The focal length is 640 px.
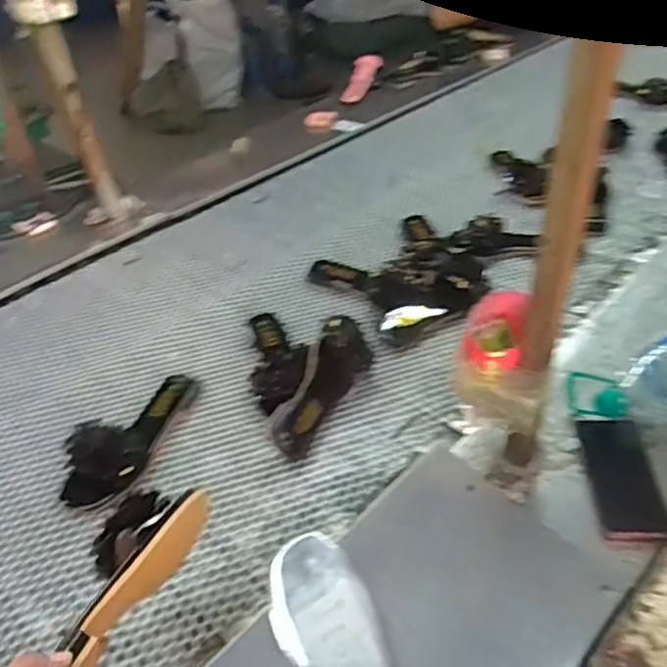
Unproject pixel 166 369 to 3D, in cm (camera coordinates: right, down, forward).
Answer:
(-26.0, 5.6, 99.0)

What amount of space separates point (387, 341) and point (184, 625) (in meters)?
0.507

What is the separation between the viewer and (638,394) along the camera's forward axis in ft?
2.671

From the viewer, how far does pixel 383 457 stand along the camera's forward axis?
81.9 cm

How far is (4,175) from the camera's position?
129.6 cm

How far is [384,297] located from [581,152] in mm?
548

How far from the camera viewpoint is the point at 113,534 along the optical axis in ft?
1.922

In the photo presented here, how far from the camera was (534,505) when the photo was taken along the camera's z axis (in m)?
0.710

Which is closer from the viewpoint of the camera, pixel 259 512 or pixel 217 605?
pixel 217 605

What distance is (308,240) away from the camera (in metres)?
1.229

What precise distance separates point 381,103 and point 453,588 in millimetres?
1477

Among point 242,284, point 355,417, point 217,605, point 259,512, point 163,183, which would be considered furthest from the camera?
point 163,183

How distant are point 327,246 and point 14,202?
68.8 centimetres

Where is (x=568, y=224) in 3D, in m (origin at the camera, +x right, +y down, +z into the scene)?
(0.203, -0.095, 0.551)

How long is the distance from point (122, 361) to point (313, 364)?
330 mm

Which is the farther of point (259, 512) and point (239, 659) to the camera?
point (259, 512)

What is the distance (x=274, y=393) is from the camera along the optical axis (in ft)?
2.912

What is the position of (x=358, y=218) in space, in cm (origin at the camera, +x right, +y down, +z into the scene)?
(5.1, -23.4, 129.2)

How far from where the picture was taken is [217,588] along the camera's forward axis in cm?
69.6

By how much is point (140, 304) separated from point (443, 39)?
1.421m

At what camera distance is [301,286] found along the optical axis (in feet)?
3.669

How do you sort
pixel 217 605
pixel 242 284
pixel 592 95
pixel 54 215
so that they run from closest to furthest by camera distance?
pixel 592 95, pixel 217 605, pixel 242 284, pixel 54 215

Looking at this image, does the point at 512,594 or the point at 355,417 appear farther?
the point at 355,417
